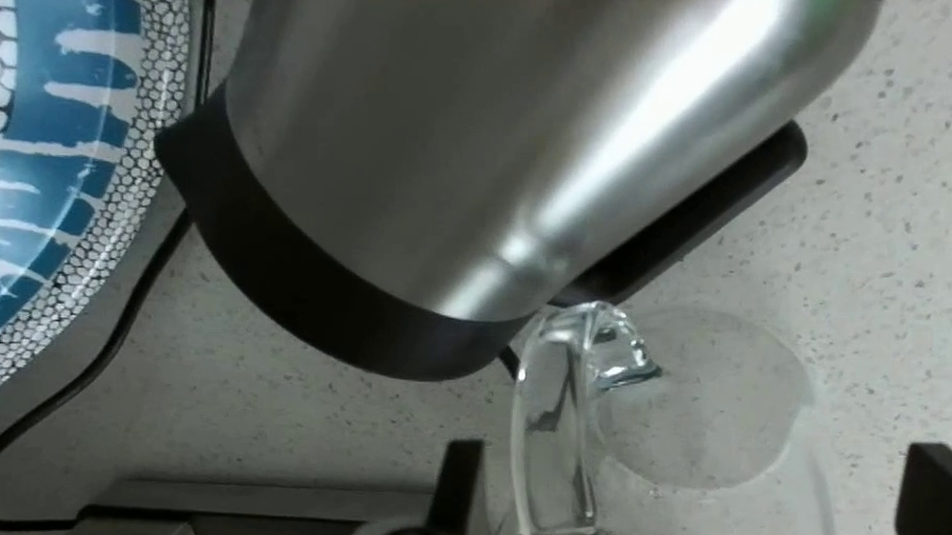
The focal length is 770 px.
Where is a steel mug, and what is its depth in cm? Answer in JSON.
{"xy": [495, 150], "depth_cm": 19.9}
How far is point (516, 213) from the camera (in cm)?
21.4
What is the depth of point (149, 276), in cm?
39.1
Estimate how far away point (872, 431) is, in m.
0.344
